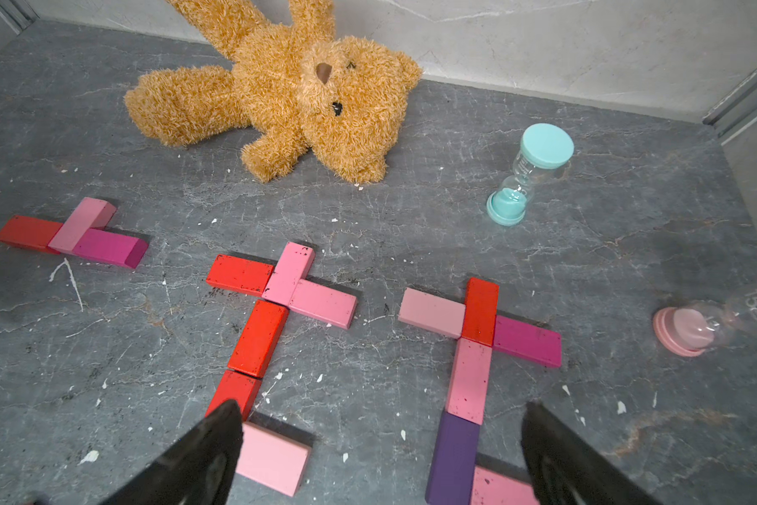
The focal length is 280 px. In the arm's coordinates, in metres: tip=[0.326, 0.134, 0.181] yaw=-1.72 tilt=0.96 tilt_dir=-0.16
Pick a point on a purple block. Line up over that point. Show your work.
Purple block: at (455, 459)
Where the gripper would land: (382, 416)
Offset right in the picture ≈ 0.057 m
Offset up in the picture ≈ -0.028 m
Picture right, in the arm's axes = (cos(yaw), sin(yaw)) = (cos(-1.72), sin(-1.72)) = (-0.149, -0.989)
Picture up, in the arm's axes = (-sin(yaw), cos(yaw)) = (0.989, -0.149)
Move = offset right * picture right + offset up * picture up = 0.057 * (-0.149, -0.989) + (-0.028) * (0.989, -0.149) = (-0.036, -0.052) m
Goal = tip + move = (0.326, 0.134) + (-0.036, -0.052) = (0.290, 0.082) m
Length of the move = sqrt((-0.036)^2 + (-0.052)^2) = 0.063 m
Already lined up (within 0.02 m)? 0.063 >= 0.02, so no
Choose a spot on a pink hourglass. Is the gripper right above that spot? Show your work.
Pink hourglass: at (713, 323)
Where the gripper would land: (382, 416)
Offset right in the picture ≈ 0.285 m
Offset up in the picture ≈ 0.068 m
Picture right, in the arm's axes = (cos(yaw), sin(yaw)) = (cos(-1.72), sin(-1.72)) = (-0.149, -0.989)
Picture up, in the arm's axes = (-sin(yaw), cos(yaw)) = (0.989, -0.149)
Move = offset right * picture right + offset up * picture up = 0.285 * (-0.149, -0.989) + 0.068 * (0.989, -0.149) = (0.025, -0.292) m
Goal = tip + move = (0.326, 0.134) + (0.025, -0.292) = (0.351, -0.158) m
Length of the move = sqrt(0.025^2 + (-0.292)^2) = 0.293 m
Lined up (within 0.02 m)? 0.293 >= 0.02, so no
